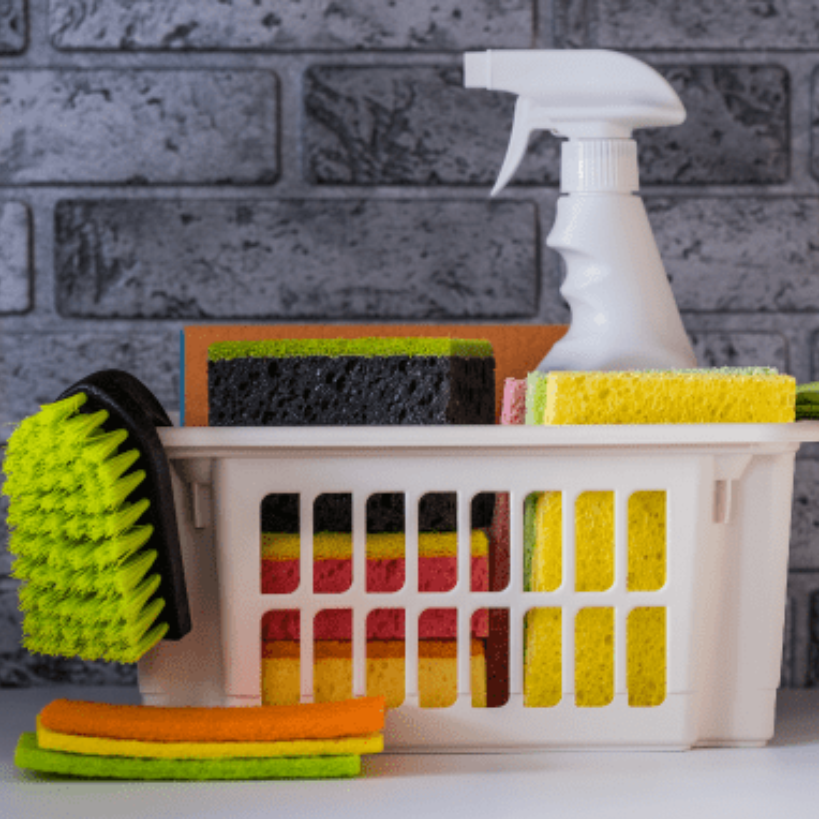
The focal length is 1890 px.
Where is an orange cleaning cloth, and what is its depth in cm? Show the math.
Pixel: (215, 723)
Edges: (43, 723), (382, 719)
Size in pixels = √((382 - 43)² + (723 - 719)²) = 339 px
True size ≈ 10.8 cm
Depth = focal length · true size / size in pixels = 1890 · 10.8 / 339 = 60.2 cm
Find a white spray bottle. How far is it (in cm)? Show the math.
Pixel: (594, 198)
Edges: (560, 52), (637, 365)
Size in pixels = √((637 - 560)² + (365 - 52)²) = 322 px
True size ≈ 11.6 cm
Depth = focal length · true size / size in pixels = 1890 · 11.6 / 322 = 68.1 cm
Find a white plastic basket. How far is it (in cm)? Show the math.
Pixel: (519, 466)
Edges: (185, 556), (783, 575)
Size in pixels = √((783 - 185)² + (575 - 556)²) = 598 px
True size ≈ 19.8 cm
Depth = focal length · true size / size in pixels = 1890 · 19.8 / 598 = 62.6 cm
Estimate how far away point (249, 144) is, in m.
0.782
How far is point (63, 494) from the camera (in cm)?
59.2
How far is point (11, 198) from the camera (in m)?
0.779
